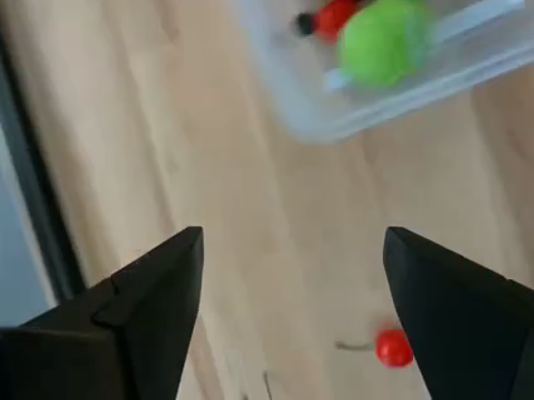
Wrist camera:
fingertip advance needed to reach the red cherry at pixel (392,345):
13 cm
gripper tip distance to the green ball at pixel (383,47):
14 cm
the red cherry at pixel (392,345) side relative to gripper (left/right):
Right
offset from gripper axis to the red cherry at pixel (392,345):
8 cm to the right, then 15 cm down
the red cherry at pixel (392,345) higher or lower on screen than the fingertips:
Lower
